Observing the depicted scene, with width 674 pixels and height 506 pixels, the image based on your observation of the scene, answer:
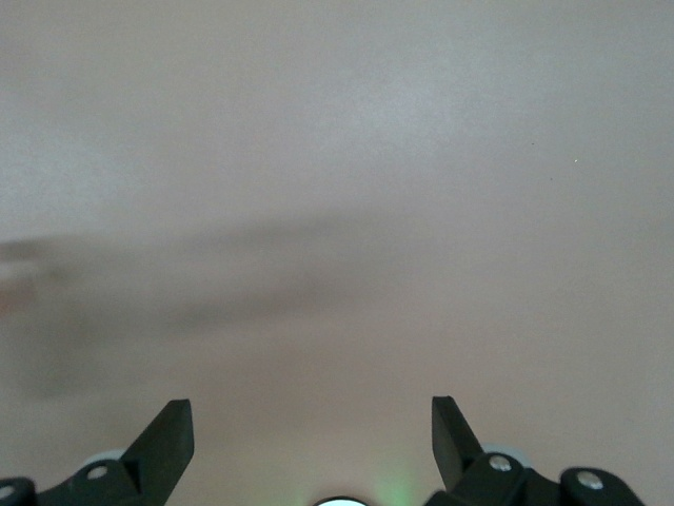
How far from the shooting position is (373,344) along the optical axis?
0.631 metres

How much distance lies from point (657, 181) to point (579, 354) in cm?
27.4

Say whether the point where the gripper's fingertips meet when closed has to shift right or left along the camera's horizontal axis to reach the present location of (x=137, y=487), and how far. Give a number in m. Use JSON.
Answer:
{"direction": "left", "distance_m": 0.035}

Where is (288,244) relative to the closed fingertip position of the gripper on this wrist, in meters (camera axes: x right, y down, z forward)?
(-0.065, -0.075, 0.435)

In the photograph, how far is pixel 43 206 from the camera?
59.4cm

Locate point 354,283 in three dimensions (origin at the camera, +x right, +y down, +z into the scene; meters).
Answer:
(0.022, 0.042, 0.610)

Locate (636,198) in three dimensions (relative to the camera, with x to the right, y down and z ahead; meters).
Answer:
(0.419, -0.079, 0.570)

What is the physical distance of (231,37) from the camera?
1.761 ft

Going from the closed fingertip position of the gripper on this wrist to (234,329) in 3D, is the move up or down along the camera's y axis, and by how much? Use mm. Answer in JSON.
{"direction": "down", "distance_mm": 56}

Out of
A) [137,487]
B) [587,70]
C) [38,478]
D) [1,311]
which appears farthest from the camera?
[38,478]

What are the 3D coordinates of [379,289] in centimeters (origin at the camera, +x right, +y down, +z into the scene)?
(6.0, 5.2, 61.1)

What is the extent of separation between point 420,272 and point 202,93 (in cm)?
39.7

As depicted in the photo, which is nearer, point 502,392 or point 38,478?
point 502,392

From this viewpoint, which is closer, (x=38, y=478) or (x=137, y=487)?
(x=137, y=487)

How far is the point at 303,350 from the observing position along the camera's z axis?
0.636 meters

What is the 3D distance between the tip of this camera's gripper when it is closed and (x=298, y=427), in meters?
0.553

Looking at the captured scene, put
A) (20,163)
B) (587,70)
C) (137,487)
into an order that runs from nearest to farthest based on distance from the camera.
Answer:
(137,487) < (587,70) < (20,163)

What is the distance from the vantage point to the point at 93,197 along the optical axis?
59.0 centimetres

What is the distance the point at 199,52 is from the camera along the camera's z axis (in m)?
0.542

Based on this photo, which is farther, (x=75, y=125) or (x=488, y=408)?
(x=488, y=408)

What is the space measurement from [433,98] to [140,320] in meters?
0.544

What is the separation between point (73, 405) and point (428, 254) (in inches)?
24.57

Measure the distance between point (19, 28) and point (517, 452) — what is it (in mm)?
961

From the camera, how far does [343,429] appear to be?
666 millimetres

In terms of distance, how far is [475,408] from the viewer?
2.137 ft

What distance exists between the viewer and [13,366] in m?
0.651

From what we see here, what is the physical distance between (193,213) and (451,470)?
21.38 inches
